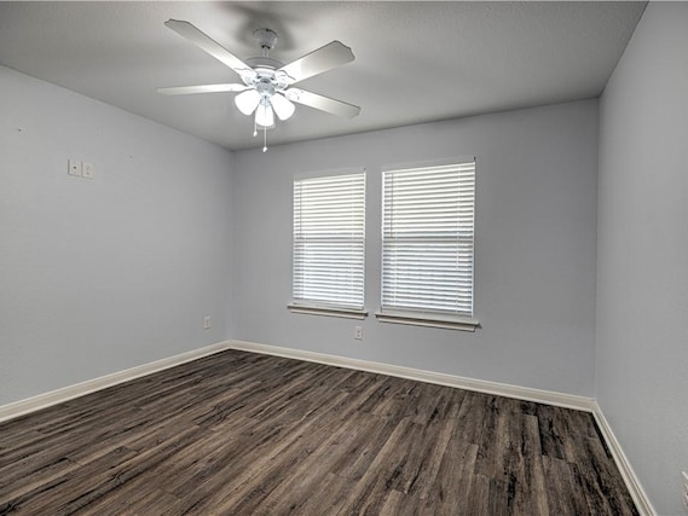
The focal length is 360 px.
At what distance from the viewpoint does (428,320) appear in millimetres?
3409

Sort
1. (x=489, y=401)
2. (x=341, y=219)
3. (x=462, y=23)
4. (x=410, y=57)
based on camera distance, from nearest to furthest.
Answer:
1. (x=462, y=23)
2. (x=410, y=57)
3. (x=489, y=401)
4. (x=341, y=219)

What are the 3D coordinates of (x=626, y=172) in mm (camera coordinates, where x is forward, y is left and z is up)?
(2078, -1659, 503)

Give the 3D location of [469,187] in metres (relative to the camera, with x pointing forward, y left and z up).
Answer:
(3.27, -1.16, 0.64)

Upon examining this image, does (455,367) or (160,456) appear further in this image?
(455,367)

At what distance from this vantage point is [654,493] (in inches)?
63.1

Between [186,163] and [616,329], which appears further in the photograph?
[186,163]

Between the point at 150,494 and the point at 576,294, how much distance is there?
3.19m

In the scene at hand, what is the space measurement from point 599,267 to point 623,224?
28.5 inches

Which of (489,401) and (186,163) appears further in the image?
(186,163)

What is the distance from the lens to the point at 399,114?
127 inches

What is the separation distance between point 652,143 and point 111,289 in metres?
3.96

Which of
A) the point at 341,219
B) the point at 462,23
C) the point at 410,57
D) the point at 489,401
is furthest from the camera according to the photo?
the point at 341,219

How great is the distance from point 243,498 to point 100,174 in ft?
9.33

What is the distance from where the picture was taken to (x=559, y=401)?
2927 mm

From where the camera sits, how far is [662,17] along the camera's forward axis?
157 centimetres

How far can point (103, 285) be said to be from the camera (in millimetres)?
3160

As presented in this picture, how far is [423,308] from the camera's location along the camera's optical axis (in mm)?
3473

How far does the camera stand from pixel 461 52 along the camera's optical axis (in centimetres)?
220

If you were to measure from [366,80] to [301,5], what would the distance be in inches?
34.6

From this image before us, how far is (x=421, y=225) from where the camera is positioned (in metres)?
3.48

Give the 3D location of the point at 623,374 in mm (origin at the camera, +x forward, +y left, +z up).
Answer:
(2102, -1656, -687)

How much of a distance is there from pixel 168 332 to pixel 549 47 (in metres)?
4.04
